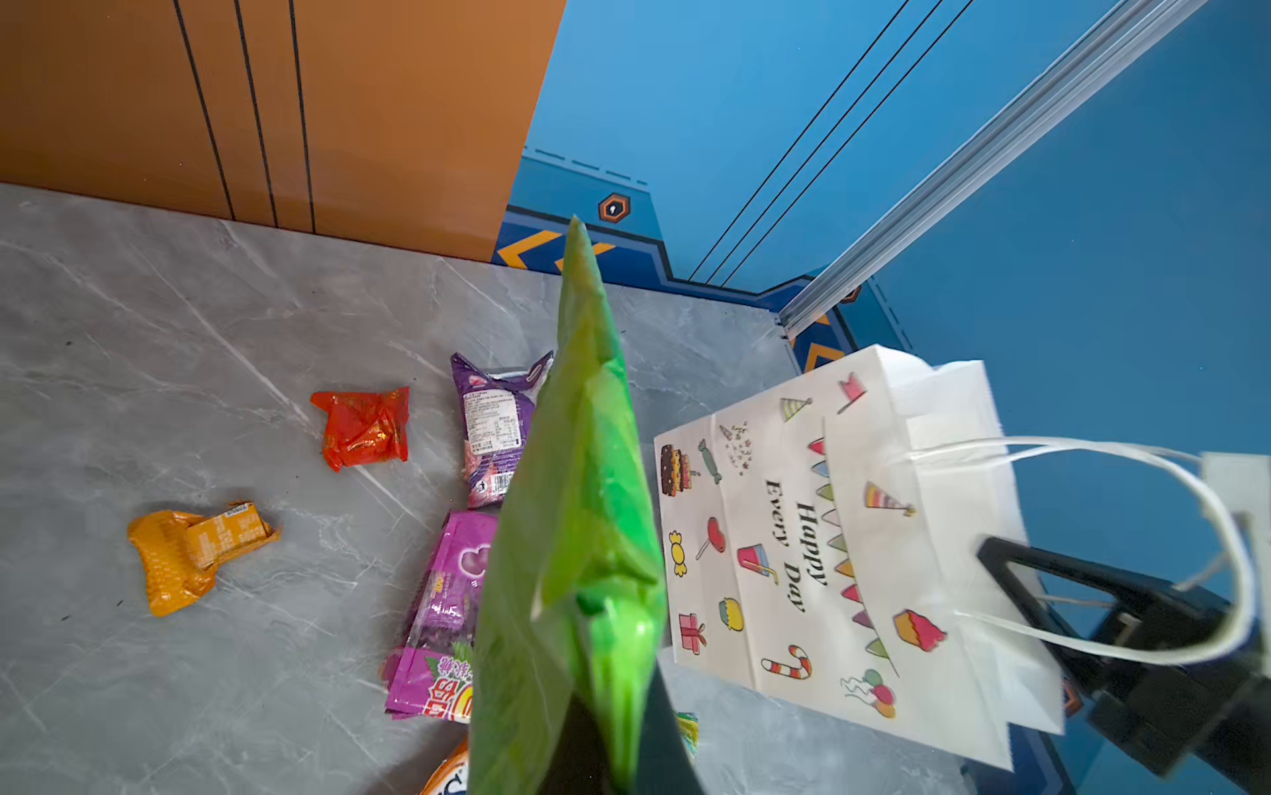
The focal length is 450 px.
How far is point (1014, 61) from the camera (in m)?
0.532
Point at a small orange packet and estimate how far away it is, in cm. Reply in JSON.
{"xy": [183, 544], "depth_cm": 32.6}
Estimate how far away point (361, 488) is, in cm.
40.8
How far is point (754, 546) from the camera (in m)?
0.365
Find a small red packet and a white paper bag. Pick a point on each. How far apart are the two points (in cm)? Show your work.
Small red packet: at (364, 437), depth ≈ 39.6 cm
White paper bag: at (823, 539), depth ≈ 31.8 cm
Gap in the image plane ≈ 37.7 cm
Depth gap = 39.6 - 31.8 = 7.8 cm
Total distance = √(gap in the image plane² + depth gap²) = √(37.7² + 7.8²) = 38.5 cm
